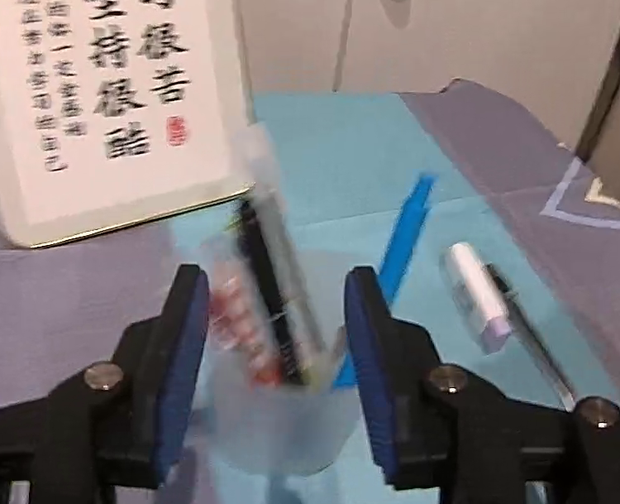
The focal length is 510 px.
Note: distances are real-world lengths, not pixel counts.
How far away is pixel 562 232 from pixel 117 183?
0.354m

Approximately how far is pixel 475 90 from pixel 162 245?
0.433m

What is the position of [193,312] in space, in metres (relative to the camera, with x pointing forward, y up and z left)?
(0.107, -0.013, 0.025)

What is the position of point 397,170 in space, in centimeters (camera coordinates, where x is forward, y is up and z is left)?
(42.8, 6.8, -7.5)

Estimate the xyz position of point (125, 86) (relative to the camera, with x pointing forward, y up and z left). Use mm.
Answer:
(305, 106, 122)

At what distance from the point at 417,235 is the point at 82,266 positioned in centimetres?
22.6

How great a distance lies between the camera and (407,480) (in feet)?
0.246

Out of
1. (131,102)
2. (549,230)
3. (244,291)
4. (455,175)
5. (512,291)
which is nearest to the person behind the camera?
(244,291)

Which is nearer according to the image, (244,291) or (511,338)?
(244,291)

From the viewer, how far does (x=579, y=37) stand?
74.7 centimetres

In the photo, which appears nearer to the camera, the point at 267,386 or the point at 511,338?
the point at 267,386

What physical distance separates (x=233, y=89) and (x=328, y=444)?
0.248 meters

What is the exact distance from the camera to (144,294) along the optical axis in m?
0.303

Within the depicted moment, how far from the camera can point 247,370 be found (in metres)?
0.177

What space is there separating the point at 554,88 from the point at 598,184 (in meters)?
0.457

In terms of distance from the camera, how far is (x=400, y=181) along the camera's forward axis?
418 millimetres

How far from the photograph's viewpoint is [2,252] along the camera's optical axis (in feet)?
0.984

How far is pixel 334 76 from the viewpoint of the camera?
709 mm

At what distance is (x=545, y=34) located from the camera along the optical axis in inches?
28.73

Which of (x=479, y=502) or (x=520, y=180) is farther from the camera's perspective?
(x=520, y=180)

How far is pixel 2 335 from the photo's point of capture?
10.19 inches

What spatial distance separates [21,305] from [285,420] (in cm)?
19.1

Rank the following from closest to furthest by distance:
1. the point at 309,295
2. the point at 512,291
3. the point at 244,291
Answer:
the point at 244,291 < the point at 309,295 < the point at 512,291
